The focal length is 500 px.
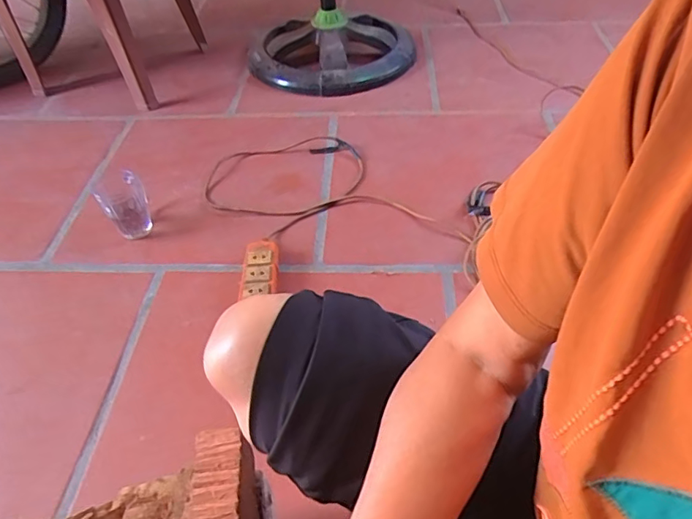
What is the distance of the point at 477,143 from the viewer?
114.7 centimetres

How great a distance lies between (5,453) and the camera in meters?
0.710

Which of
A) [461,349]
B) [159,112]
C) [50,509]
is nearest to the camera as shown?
[461,349]

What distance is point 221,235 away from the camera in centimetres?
96.4

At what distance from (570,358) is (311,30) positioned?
1372 millimetres

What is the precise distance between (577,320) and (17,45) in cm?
153.2

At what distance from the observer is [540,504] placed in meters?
0.326

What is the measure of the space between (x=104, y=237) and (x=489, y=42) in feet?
3.849

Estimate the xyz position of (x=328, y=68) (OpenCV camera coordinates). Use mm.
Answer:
(-45, -502, 1314)

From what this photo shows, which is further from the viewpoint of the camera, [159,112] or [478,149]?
[159,112]

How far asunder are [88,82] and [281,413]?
1439mm

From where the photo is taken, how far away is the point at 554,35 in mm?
1492

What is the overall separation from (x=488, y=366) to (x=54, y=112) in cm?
148.9

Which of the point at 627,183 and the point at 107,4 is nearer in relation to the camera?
the point at 627,183

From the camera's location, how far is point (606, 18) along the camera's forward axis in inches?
62.54

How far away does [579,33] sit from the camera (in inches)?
59.68

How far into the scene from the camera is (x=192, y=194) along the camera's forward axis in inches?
42.39

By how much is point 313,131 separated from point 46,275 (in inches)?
25.58

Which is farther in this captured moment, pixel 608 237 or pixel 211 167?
pixel 211 167

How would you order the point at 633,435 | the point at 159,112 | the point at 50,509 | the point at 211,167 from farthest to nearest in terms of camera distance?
the point at 159,112
the point at 211,167
the point at 50,509
the point at 633,435

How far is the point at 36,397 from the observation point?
76.7cm

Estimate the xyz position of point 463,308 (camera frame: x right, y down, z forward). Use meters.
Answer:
(0.086, 0.036, 0.368)

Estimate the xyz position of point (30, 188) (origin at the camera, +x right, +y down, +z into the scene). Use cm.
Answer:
(-72.2, -16.1, 114.4)
